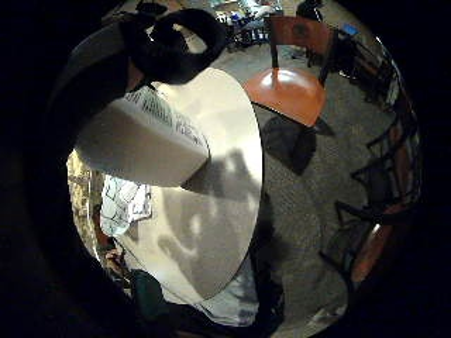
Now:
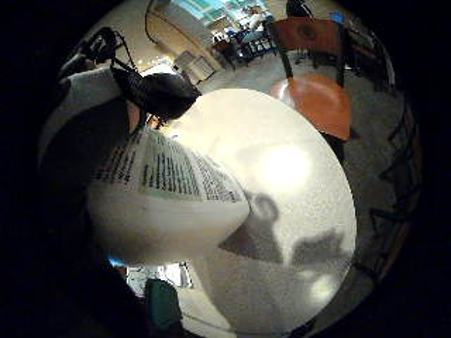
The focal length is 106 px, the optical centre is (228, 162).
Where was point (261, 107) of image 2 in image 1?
[221, 81]
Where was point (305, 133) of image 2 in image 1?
[240, 96]
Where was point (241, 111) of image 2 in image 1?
[208, 84]
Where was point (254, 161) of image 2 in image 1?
[205, 113]
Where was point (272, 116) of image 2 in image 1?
[225, 87]
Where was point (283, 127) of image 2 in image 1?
[229, 93]
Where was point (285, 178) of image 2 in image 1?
[220, 120]
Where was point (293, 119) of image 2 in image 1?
[237, 88]
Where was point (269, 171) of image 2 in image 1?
[212, 117]
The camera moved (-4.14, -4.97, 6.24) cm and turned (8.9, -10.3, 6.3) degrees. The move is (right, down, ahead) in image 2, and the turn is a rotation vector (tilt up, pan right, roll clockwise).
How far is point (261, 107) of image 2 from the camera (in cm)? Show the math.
Same point in image 1: (221, 81)
Lens distortion: too large to triangulate
Depth ≈ 13.2 cm
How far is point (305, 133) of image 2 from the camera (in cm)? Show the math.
Same point in image 1: (240, 96)
Lens distortion: too large to triangulate
Depth ≈ 8.8 cm
